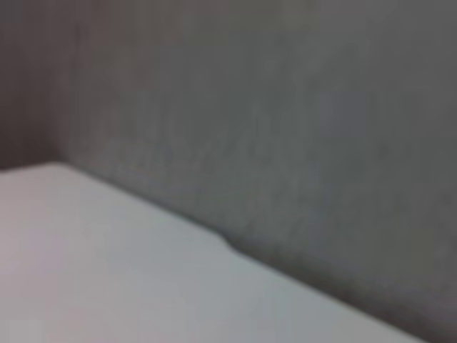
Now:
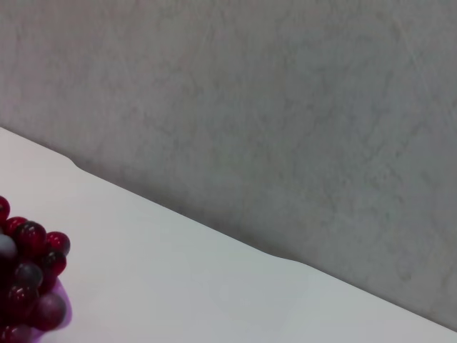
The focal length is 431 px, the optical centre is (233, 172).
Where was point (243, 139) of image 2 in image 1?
[426, 207]
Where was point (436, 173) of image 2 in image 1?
out of view
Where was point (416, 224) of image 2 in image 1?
out of view
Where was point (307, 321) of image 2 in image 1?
out of view
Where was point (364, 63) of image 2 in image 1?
out of view
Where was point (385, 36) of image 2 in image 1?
out of view
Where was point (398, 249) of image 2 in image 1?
out of view
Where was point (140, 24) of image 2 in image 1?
[292, 85]
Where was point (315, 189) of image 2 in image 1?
out of view
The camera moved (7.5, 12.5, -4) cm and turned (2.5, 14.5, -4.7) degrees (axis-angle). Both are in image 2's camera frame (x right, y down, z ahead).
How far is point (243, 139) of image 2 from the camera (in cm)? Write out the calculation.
In image 1: (426, 207)
Lens distortion: small
Corrected for the turn = (426, 207) rotated by (-2.5, -14.5, 4.7) degrees = (303, 233)
Disparity in y = 233 − 139 = 94 px
Pixels from centre = 233 − 172 = 61 px
Depth = (focal length × move down − pixels from centre × move ahead) / disparity = (431 × 12.5 − 61 × (-4)) / 94 = (5387.5 − (-244)) / 94 = 5631.5 / 94 = 59.9 cm
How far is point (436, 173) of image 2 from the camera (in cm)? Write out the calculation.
In image 1: out of view, so can't triangulate
Estimated depth ≈ 51.5 cm
